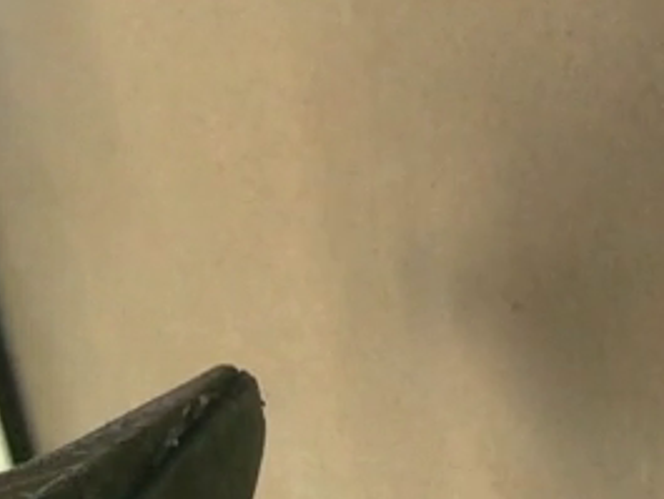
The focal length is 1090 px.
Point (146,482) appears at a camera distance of 5in.
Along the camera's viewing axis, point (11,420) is 14in out.
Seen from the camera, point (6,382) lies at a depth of 14in.
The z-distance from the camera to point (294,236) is 8in.
